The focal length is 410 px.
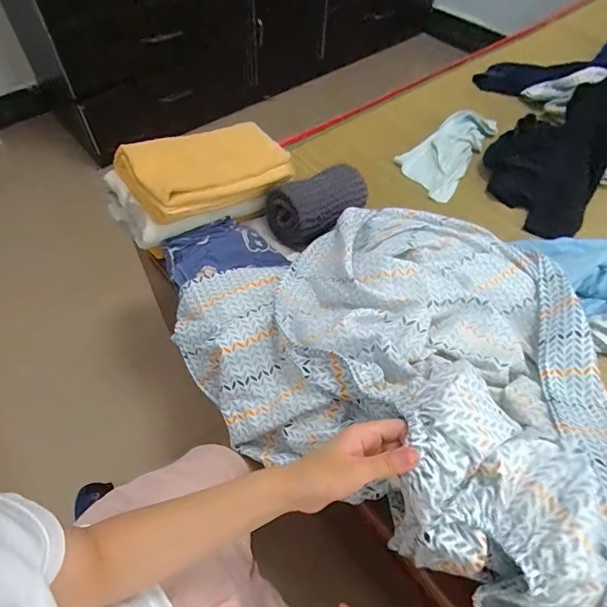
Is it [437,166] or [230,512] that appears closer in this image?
[230,512]

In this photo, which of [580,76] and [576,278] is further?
[580,76]

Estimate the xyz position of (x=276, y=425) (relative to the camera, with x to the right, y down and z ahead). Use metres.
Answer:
(-0.039, 0.176, 0.584)

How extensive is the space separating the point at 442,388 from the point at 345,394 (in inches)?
7.72

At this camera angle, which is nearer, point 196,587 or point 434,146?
point 196,587

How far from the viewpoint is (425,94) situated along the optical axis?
118.8 centimetres

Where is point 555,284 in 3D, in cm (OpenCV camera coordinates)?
(38.9, -2.6, 67.7)

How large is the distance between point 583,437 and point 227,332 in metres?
0.474

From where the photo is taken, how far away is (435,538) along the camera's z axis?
1.127 feet

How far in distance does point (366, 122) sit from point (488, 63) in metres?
0.484

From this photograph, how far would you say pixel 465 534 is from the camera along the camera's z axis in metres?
0.347

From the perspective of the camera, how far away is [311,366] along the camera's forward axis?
1.851ft

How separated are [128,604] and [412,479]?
292 millimetres

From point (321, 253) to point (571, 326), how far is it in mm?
387

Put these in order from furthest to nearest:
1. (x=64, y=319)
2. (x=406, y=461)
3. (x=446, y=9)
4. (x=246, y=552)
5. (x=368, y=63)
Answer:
(x=446, y=9), (x=368, y=63), (x=64, y=319), (x=246, y=552), (x=406, y=461)

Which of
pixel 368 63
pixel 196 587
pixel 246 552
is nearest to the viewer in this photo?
pixel 196 587

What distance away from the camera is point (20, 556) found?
252 mm

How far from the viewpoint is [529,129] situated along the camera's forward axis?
1.024m

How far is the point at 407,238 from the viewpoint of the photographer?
69.4 cm

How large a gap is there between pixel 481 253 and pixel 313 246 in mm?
272

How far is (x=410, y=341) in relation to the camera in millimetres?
588

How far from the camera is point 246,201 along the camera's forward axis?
79.2 centimetres

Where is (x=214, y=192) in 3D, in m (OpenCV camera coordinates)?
(-0.153, -0.187, 0.708)
